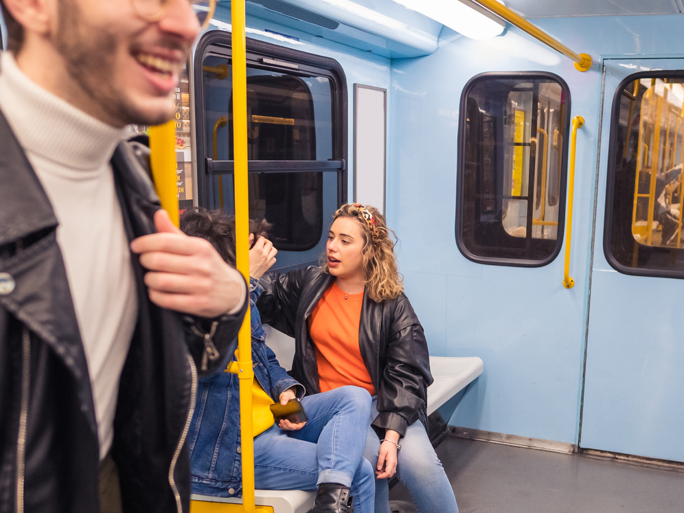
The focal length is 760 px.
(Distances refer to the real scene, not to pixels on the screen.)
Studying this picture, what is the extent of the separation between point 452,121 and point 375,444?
2.56m

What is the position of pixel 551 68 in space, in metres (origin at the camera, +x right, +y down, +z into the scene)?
(1.34, -1.19, 4.84)

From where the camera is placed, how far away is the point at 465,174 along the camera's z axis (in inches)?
203

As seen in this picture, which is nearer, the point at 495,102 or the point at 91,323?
the point at 91,323

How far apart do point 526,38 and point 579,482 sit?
2.81 metres

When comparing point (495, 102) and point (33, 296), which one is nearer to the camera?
point (33, 296)

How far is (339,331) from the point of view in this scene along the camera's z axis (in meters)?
3.73

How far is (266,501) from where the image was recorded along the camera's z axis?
2.90 meters

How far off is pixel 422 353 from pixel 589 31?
242 cm

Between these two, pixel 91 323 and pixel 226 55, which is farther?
pixel 226 55

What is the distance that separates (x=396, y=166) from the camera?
5.36 meters

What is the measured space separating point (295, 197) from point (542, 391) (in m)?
2.11

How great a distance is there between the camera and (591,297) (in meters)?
4.84

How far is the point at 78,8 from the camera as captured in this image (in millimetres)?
1190

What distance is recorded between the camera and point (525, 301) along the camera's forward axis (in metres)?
5.04

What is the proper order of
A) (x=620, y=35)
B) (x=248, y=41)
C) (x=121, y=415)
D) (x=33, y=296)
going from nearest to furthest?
(x=33, y=296) → (x=121, y=415) → (x=248, y=41) → (x=620, y=35)

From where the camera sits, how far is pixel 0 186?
45.5 inches

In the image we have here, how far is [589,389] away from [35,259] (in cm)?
435

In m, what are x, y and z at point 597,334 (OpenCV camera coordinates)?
(1.69, 0.51, 4.83)

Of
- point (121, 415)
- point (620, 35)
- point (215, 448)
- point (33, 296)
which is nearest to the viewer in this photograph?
point (33, 296)

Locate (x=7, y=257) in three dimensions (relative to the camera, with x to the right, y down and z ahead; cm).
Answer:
(-46, 1, 114)

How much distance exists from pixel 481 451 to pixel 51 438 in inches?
165

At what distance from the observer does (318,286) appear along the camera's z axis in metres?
3.77
